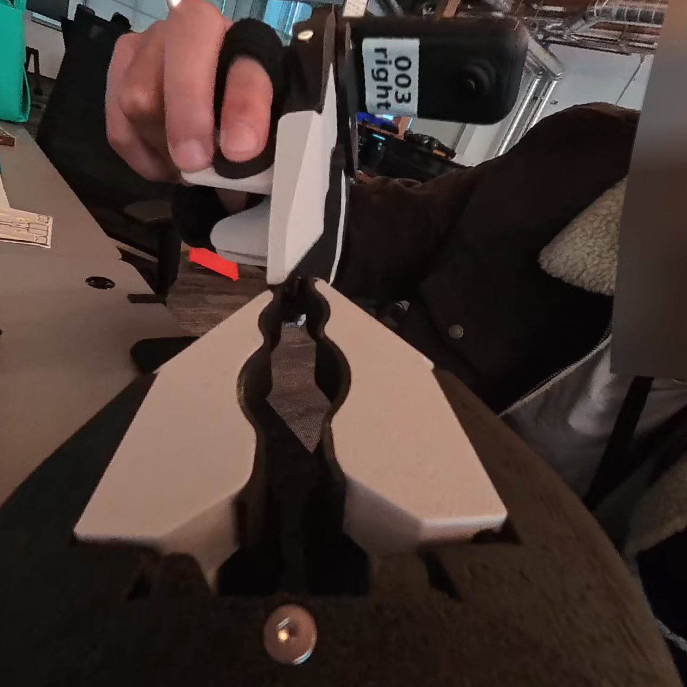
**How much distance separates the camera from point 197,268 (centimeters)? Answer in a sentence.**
Measured from the camera, point 197,268 is 239.5cm away.

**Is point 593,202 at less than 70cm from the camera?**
yes

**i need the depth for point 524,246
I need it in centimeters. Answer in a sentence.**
The distance from the camera to point 524,246 is 43.0cm.

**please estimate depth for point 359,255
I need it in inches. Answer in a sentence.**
Point 359,255 sits 18.5in from the camera.

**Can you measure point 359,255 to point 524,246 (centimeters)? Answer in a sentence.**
As the crow flies, point 359,255 to point 524,246 is 15.7cm.

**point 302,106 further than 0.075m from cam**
yes

